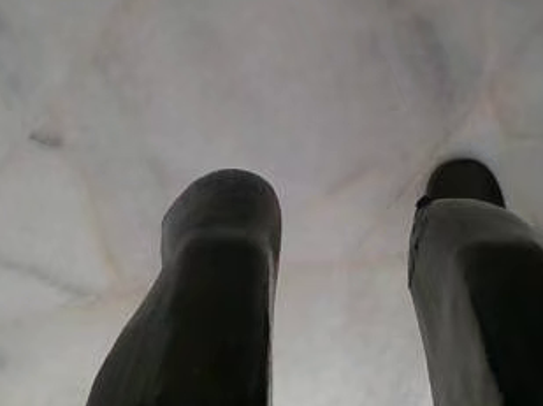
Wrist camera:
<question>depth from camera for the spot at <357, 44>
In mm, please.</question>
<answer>641 millimeters</answer>
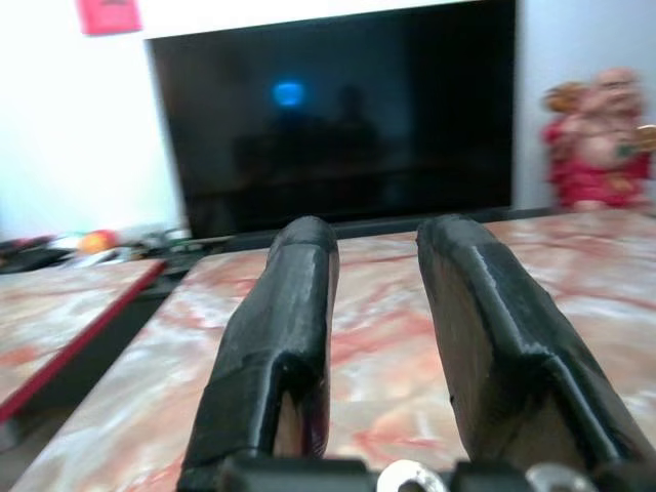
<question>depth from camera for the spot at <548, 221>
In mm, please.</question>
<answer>951 millimeters</answer>
